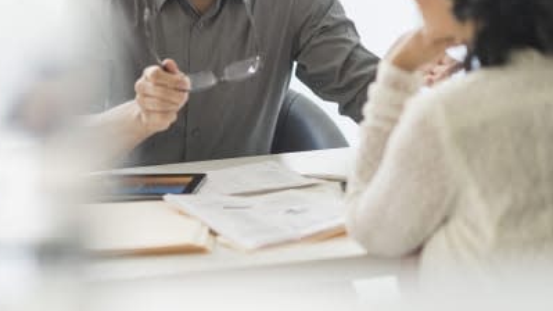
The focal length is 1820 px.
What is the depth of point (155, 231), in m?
2.093
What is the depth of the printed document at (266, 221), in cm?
213.9
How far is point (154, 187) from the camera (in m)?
2.272
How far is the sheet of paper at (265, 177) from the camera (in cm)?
228.8
